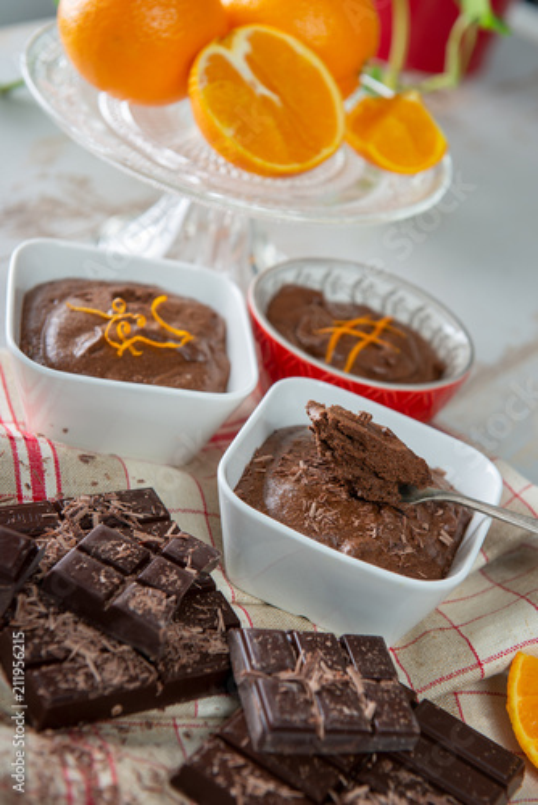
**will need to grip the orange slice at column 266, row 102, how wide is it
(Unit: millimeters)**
Maybe 74 mm.

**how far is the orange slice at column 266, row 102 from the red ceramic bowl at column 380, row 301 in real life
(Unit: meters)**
About 0.114 m, straight-line.

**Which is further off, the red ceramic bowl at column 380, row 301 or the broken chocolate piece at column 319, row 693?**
The red ceramic bowl is deeper.

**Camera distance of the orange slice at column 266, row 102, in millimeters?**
It's 590 mm away.

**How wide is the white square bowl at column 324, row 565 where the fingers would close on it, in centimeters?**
That'd be about 10.1 cm.

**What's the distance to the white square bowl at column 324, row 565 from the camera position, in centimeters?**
Estimated at 49.7 cm.

